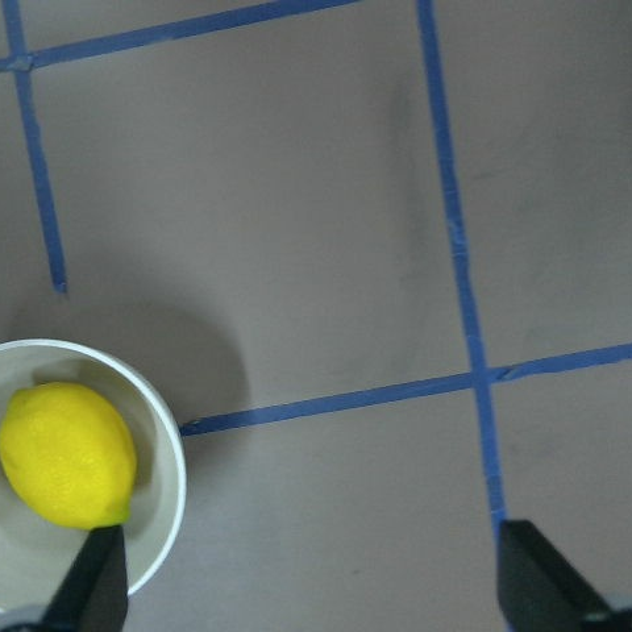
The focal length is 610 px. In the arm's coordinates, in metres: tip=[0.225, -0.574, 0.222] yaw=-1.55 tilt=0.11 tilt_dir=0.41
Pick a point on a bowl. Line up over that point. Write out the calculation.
Bowl: at (5, 558)
Spot straight below the gripper: (297, 403)
Gap right in the image ≈ -0.170 m
Gap up in the image ≈ -0.081 m
Image right, in the arm's axes = (cos(yaw), sin(yaw)) = (cos(-1.55), sin(-1.55)) = (0.021, -1.000)
Image up, in the arm's axes = (-sin(yaw), cos(yaw)) = (1.000, 0.021)
Move = gap right × image right + gap up × image up = -0.170 × (0.021, -1.000) + (-0.081) × (1.000, 0.021) = (-0.085, 0.168) m
Goal = tip + move = (0.225, -0.574) + (-0.085, 0.168) = (0.140, -0.406) m
Length of the move = √((-0.085)² + 0.168²) = 0.188 m
Lined up before moving (within 0.02 m)? 0.188 ≥ 0.02, so no
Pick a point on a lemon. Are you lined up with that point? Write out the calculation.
Lemon: at (67, 457)
Spot straight below the gripper: (297, 403)
Gap right in the image ≈ -0.126 m
Gap up in the image ≈ -0.019 m
Image right, in the arm's axes = (cos(yaw), sin(yaw)) = (cos(-1.55), sin(-1.55)) = (0.021, -1.000)
Image up, in the arm's axes = (-sin(yaw), cos(yaw)) = (1.000, 0.021)
Move = gap right × image right + gap up × image up = -0.126 × (0.021, -1.000) + (-0.019) × (1.000, 0.021) = (-0.022, 0.126) m
Goal = tip + move = (0.225, -0.574) + (-0.022, 0.126) = (0.203, -0.448) m
Length of the move = √((-0.022)² + 0.126²) = 0.128 m
Lined up (within 0.02 m)? 0.128 ≥ 0.02, so no
